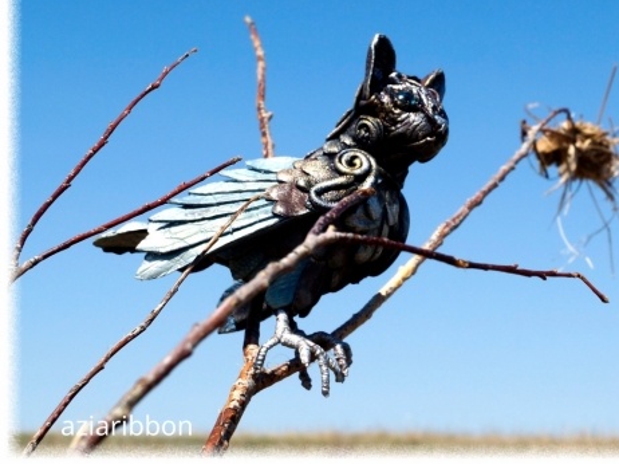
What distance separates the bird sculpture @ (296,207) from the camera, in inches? 24.9
